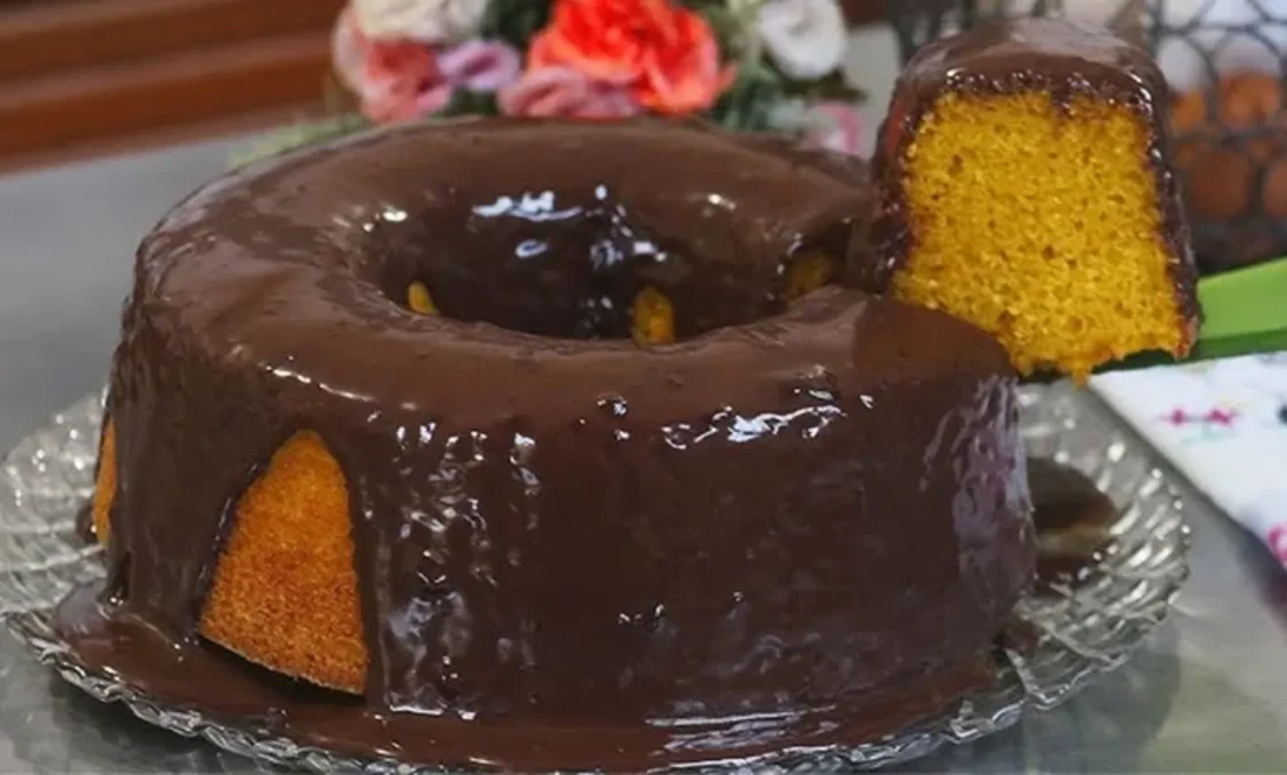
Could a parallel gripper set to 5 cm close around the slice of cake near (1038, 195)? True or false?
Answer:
false
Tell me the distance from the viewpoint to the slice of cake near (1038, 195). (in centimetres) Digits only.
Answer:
84
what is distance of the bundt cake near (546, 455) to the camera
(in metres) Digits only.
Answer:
0.78
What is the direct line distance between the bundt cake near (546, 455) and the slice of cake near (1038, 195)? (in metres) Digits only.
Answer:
0.16
